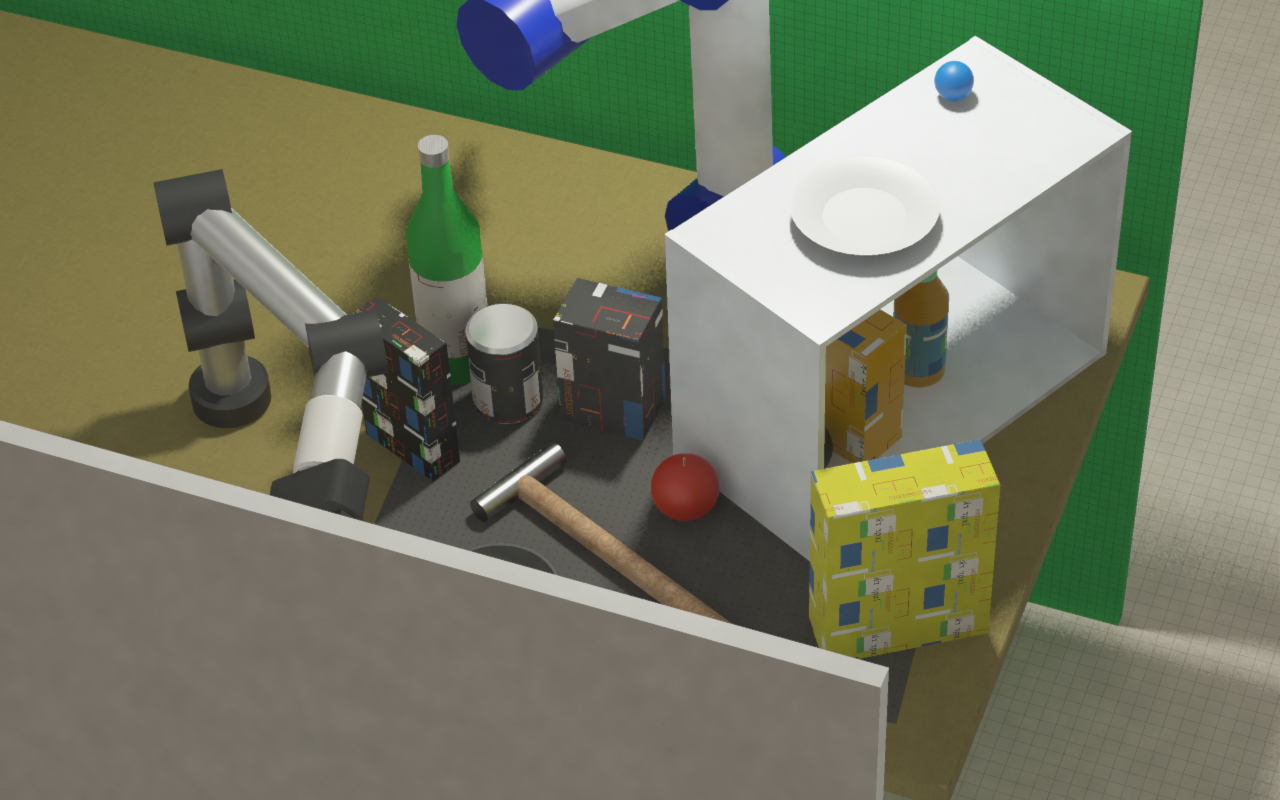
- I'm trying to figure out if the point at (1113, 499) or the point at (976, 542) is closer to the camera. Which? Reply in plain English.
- Looks like the point at (976, 542).
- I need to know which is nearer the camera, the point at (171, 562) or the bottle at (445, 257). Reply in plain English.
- The point at (171, 562), it seems.
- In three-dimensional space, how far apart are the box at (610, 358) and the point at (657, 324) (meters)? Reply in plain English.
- It comes to 0.06 m.
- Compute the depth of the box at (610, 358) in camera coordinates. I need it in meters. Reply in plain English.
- Depth: 2.90 m.
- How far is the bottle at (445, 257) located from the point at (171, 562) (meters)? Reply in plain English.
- It's about 0.63 m.
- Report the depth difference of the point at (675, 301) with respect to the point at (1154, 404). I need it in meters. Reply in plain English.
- I'd say -1.07 m.
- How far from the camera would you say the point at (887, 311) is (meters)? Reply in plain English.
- 3.08 m.
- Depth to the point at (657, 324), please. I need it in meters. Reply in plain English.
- Its depth is about 2.92 m.
